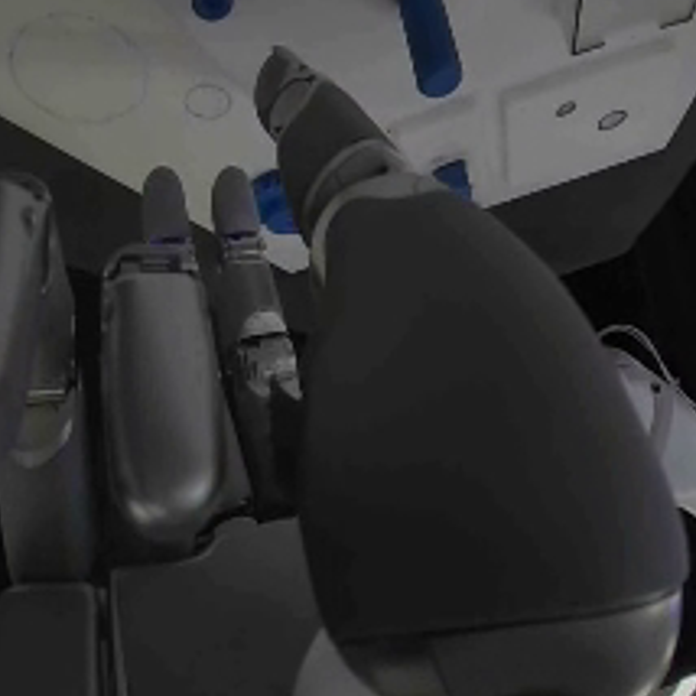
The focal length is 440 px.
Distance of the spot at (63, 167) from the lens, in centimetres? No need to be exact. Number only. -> 21
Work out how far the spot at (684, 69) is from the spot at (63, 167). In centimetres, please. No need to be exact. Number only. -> 39
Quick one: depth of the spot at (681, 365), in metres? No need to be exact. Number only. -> 1.25
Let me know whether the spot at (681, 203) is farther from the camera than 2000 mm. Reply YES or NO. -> NO
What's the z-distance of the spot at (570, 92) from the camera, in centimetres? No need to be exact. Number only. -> 22
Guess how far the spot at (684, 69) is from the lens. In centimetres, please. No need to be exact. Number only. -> 21
